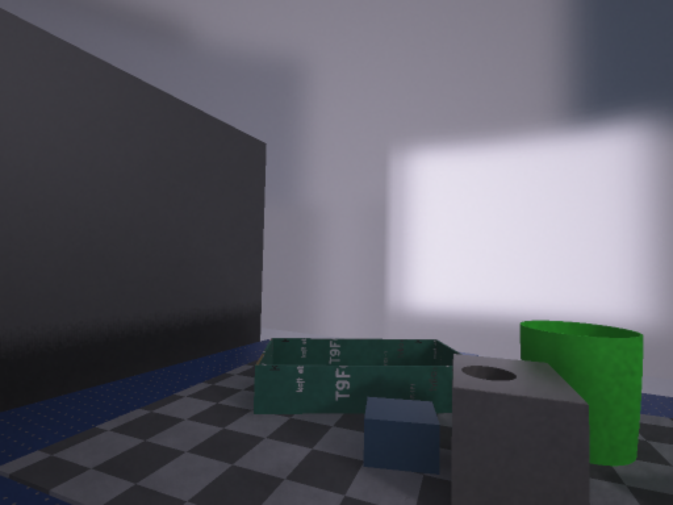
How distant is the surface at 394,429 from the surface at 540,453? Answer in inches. 3.7
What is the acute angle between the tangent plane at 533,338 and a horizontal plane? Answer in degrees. 89
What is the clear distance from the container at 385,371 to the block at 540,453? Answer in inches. 2.6
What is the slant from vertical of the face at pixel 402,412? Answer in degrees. 90
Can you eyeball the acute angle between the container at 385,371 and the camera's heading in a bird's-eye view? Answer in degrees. 86
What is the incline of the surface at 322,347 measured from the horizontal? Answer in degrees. 90
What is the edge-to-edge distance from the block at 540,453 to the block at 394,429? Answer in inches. 0.3
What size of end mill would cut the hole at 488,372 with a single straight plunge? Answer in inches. 1.3
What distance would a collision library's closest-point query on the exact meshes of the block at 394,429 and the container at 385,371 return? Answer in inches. 1.9
